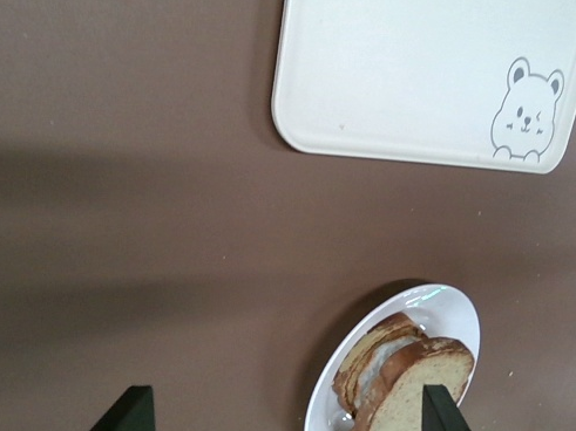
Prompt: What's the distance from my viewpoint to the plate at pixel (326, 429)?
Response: 16.4 in.

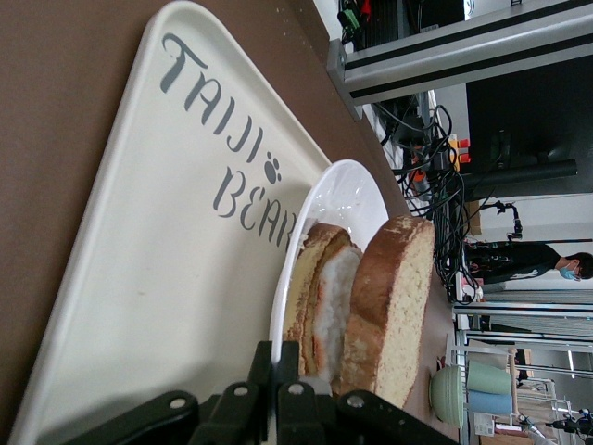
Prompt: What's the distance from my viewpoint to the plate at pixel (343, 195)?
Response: 8.7 in.

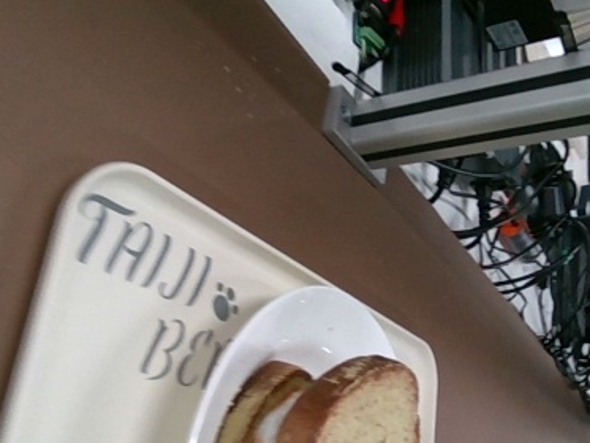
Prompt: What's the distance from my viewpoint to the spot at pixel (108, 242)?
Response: 10.5 in.

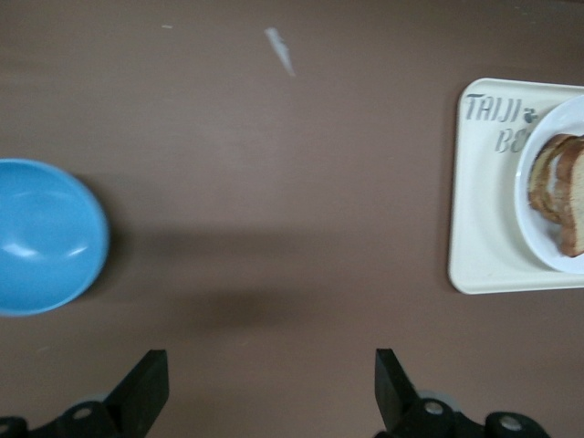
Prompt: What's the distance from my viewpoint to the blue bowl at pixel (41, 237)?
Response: 13.3 in.

